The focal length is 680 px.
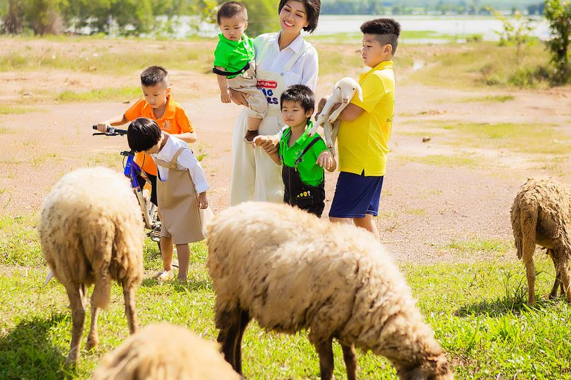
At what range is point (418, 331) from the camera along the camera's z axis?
13.0 feet

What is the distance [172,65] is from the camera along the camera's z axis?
2990 centimetres

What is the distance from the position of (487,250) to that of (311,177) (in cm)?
342

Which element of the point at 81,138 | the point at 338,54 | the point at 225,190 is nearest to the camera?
the point at 225,190

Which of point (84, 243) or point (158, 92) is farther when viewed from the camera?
point (158, 92)

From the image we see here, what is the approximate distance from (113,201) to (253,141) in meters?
1.62

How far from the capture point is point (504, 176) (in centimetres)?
1172

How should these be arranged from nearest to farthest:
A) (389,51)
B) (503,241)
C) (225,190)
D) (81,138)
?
(389,51) < (503,241) < (225,190) < (81,138)

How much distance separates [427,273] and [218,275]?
3396mm

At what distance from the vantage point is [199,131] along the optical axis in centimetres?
1532

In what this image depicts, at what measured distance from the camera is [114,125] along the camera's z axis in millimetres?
6573

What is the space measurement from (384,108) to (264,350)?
7.30 ft

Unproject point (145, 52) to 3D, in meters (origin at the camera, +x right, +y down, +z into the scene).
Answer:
(-7.09, -6.93, 33.81)

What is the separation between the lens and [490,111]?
19.9m

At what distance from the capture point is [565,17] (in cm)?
2579

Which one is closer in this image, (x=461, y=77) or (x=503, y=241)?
(x=503, y=241)

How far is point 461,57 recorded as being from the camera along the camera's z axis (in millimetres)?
35193

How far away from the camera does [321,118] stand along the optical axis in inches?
218

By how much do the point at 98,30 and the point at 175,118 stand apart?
56357mm

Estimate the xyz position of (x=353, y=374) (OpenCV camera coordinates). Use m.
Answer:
(0.42, 1.14, 4.24)

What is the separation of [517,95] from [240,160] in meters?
19.1

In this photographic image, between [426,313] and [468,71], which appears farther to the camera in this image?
[468,71]

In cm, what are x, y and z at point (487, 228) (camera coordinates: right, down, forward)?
(262, 49, 899)
